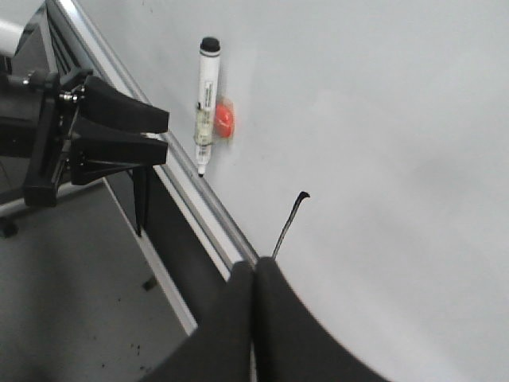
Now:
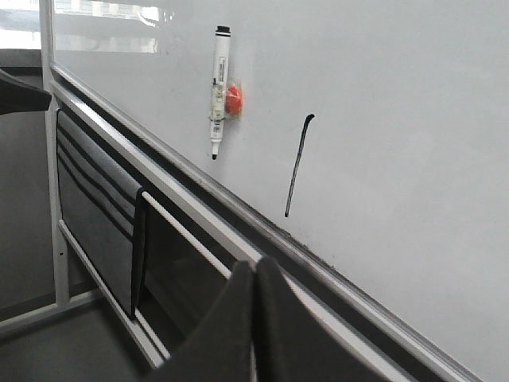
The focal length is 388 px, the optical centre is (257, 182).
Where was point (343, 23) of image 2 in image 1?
[358, 122]
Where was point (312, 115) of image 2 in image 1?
[307, 195]
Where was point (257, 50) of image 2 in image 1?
[252, 81]
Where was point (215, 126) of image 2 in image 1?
[201, 151]
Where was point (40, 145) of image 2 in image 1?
[33, 33]
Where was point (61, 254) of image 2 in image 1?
hidden
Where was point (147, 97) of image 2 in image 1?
[133, 49]
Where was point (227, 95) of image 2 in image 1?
[216, 119]
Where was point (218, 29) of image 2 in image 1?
[203, 46]
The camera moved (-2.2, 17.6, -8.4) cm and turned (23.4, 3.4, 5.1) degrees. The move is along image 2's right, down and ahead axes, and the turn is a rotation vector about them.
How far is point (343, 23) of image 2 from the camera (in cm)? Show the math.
Match in image 1: (358, 122)
Lens distortion: small
Without the rotation = (358, 122) rotated by (-23.4, -3.4, -5.1) degrees = (336, 275)
Shift in y = 275 - 23 = 252 px
Pixels from centre = 275 - 182 = 93 px
Depth = (focal length × move down - pixels from centre × move ahead) / shift = (388 × 17.6 - 93 × (-8.4)) / 252 = (6828.8 - (-781.2)) / 252 = 7610 / 252 = 30.2 cm
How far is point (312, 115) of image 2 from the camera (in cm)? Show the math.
Match in image 1: (307, 195)
Lens distortion: small
Without the rotation = (307, 195) rotated by (-23.4, -3.4, -5.1) degrees = (296, 361)
Shift in y = 361 - 115 = 246 px
Pixels from centre = 361 - 182 = 179 px
Depth = (focal length × move down - pixels from centre × move ahead) / shift = (388 × 17.6 - 179 × (-8.4)) / 246 = (6828.8 - (-1503.6)) / 246 = 8332.4 / 246 = 33.9 cm
